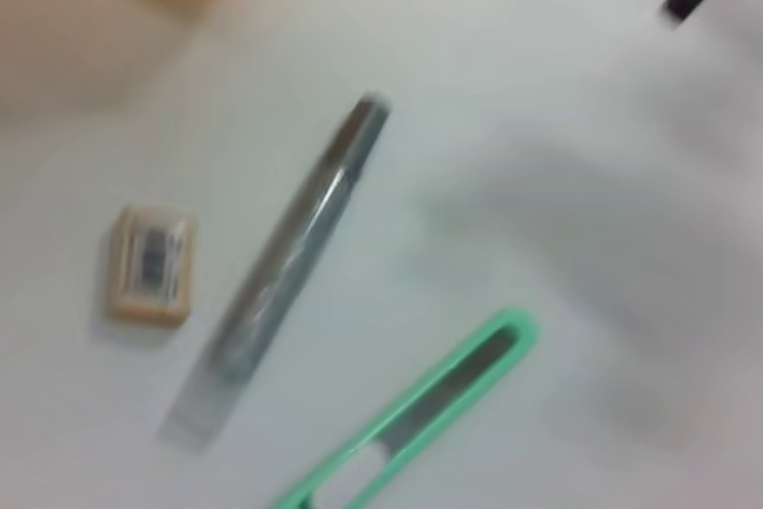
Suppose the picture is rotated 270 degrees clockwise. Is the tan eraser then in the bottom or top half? bottom
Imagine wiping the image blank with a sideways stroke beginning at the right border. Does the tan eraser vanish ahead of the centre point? no
